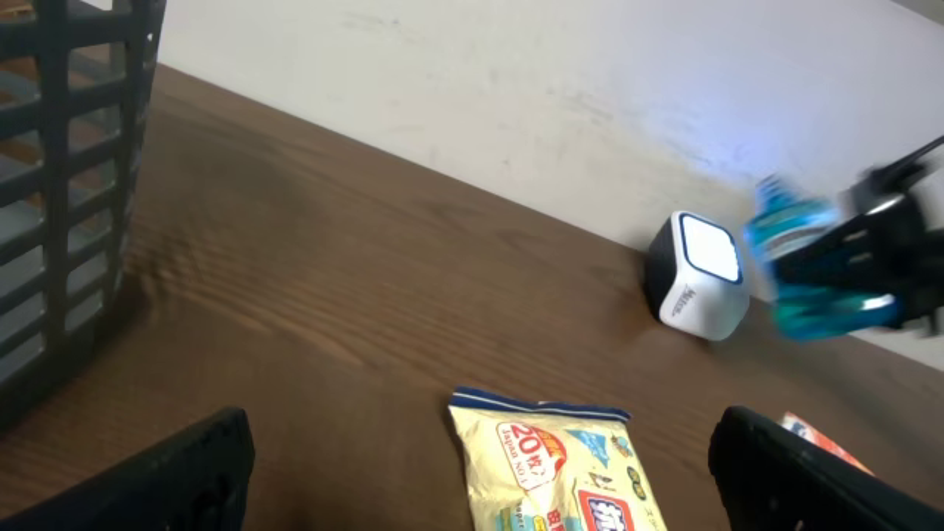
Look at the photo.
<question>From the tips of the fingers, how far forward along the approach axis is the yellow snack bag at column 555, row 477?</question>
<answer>11 centimetres</answer>
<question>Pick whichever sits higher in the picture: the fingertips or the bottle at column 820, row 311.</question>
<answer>The bottle at column 820, row 311</answer>
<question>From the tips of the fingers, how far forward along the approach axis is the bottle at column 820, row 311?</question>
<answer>24 centimetres</answer>
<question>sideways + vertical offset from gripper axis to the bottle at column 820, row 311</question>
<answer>Right: 27 centimetres / down: 12 centimetres</answer>
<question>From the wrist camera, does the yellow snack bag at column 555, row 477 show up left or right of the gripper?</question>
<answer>Right</answer>
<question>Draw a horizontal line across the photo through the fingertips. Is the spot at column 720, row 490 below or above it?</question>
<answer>Below</answer>
